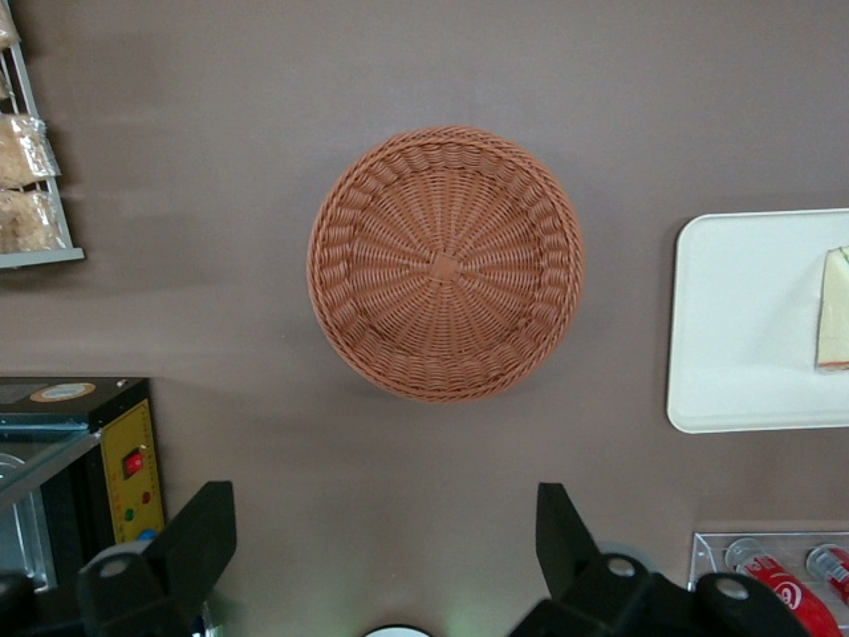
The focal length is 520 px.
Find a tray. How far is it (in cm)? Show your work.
Location: (743, 320)
Endpoints: (757, 212), (757, 430)
Apparent span = 430 - 212 = 218 px
Actual span ≈ 27.0 cm
Distance from the camera = focal length · actual span / apparent span = 520 · 27.0 / 218 = 64.4 cm
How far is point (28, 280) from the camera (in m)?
0.610
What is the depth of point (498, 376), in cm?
58.2
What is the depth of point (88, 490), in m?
0.530
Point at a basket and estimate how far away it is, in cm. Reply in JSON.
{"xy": [447, 263], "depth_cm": 58.7}
